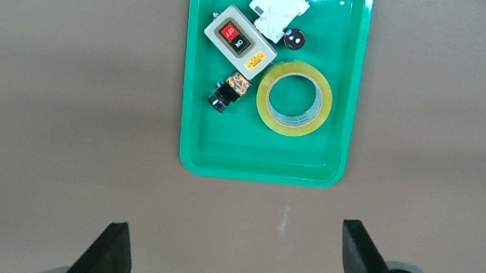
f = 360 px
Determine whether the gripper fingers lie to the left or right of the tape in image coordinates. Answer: Left
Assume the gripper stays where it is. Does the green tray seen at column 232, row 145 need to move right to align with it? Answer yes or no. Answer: Yes
